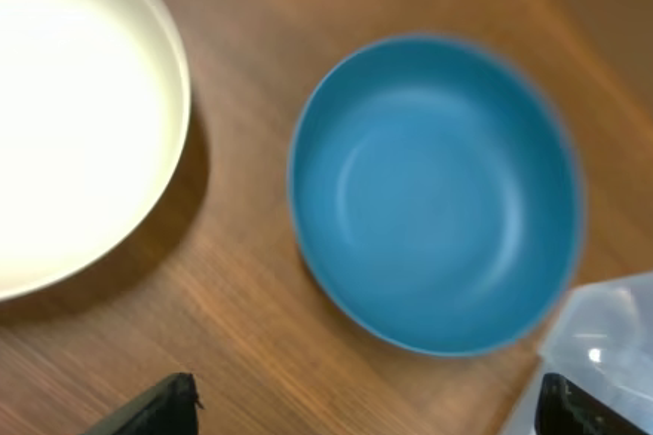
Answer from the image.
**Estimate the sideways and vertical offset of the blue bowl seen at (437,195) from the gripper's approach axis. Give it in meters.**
0.047 m right / 0.061 m down

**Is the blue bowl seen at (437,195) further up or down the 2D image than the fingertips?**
up

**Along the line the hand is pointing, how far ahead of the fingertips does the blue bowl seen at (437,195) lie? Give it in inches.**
9.9 in

